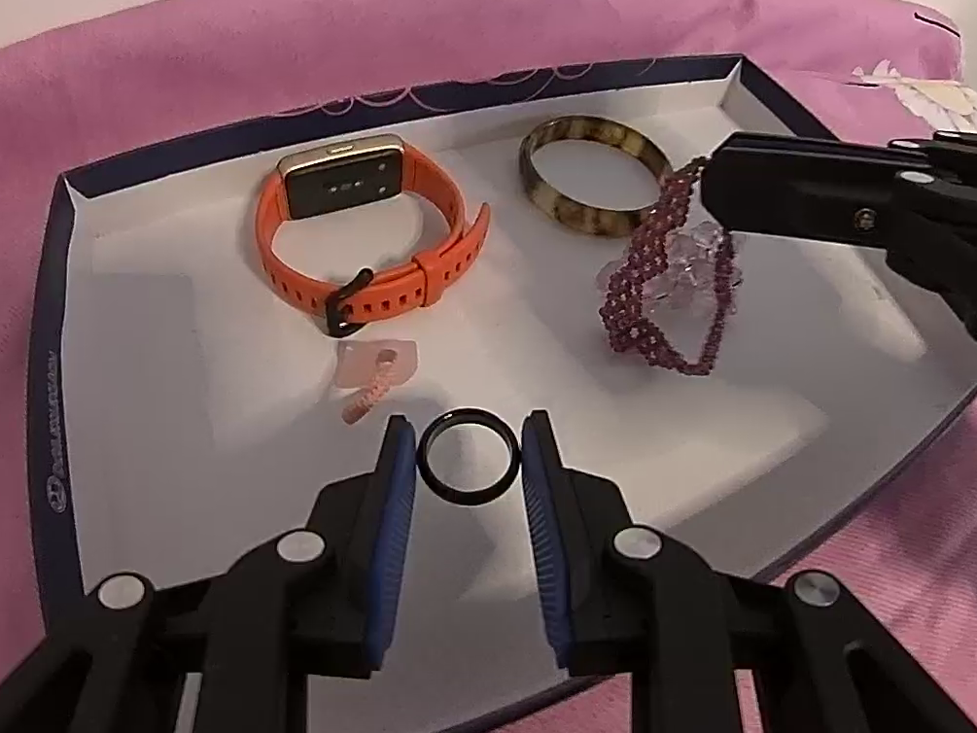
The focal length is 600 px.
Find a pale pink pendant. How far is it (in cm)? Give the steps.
Location: (375, 377)
Edge pixels: (334, 383), (409, 379)
Apparent size = sqrt((409 - 334)**2 + (383 - 379)**2) = 75 px
Real size ~ 2.1 cm
Depth = focal length * real size / apparent size = 600 * 2.1 / 75 = 16.8 cm
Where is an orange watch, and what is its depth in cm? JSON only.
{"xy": [364, 236], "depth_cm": 19.8}
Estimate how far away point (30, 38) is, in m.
0.208
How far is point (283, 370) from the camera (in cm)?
16.3
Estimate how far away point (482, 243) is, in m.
0.190
